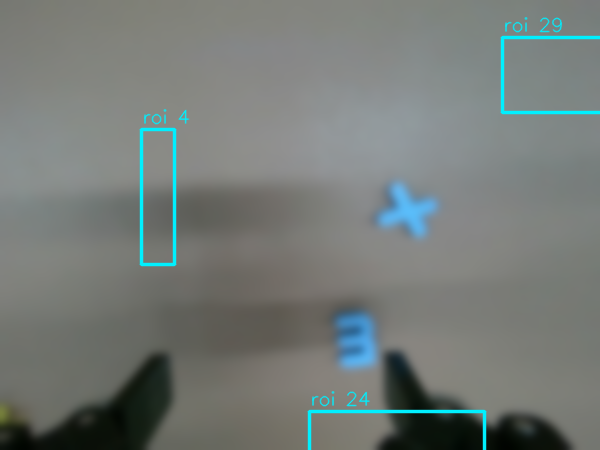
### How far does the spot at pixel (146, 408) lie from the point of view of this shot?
126 mm

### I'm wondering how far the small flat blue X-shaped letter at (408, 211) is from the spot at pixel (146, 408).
172 mm

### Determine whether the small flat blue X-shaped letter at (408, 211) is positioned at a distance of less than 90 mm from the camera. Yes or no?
no

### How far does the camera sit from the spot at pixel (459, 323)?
243 mm

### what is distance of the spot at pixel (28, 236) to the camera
233 mm

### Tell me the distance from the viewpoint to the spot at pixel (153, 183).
228 mm

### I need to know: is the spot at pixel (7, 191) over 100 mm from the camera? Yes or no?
yes

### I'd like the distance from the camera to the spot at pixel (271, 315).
242 mm

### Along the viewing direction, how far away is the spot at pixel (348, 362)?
240 mm

